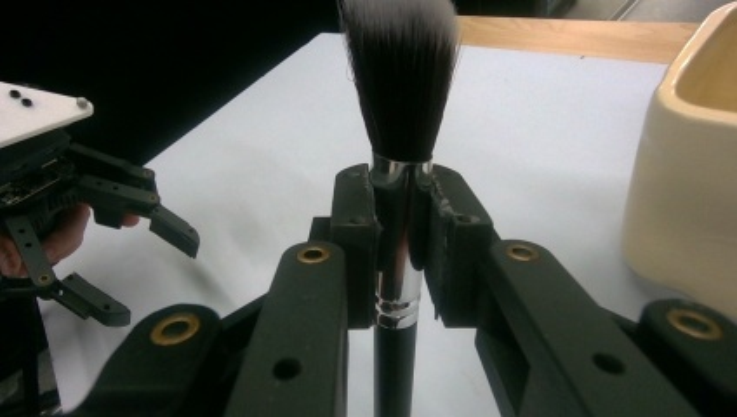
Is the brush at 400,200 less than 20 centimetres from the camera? Yes.
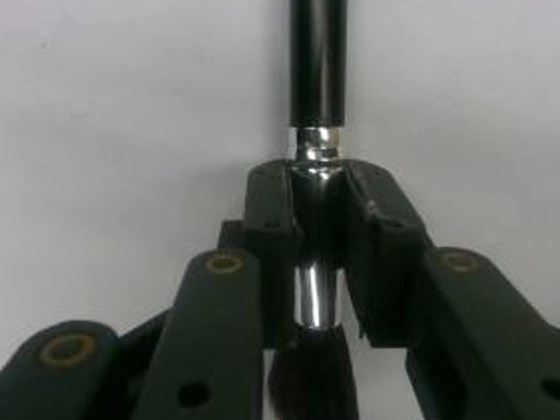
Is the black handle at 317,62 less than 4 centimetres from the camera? No.
